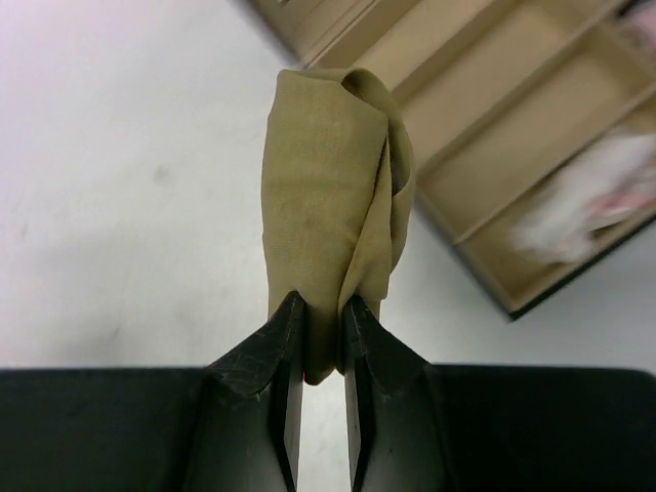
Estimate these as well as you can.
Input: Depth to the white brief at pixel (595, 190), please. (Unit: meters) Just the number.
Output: 0.263
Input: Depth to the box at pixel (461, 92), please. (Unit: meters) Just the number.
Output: 0.316
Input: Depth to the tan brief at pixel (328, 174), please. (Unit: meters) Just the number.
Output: 0.132
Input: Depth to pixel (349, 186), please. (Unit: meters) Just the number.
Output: 0.133
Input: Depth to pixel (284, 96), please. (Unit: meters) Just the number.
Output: 0.137
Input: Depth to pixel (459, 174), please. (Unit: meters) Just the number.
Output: 0.306
